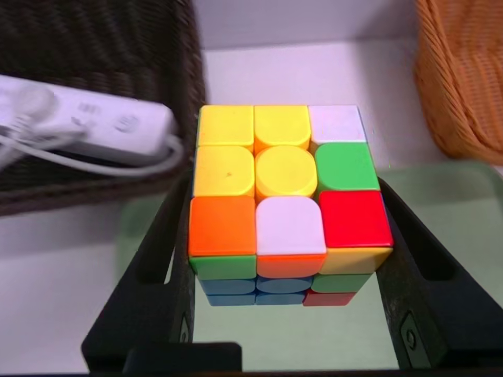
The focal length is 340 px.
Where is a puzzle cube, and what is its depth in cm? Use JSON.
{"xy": [291, 239], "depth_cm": 9.7}
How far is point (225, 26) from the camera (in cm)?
35.4
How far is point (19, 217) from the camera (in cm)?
32.0
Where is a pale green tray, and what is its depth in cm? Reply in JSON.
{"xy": [291, 336], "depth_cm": 29.3}
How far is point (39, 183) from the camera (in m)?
0.315
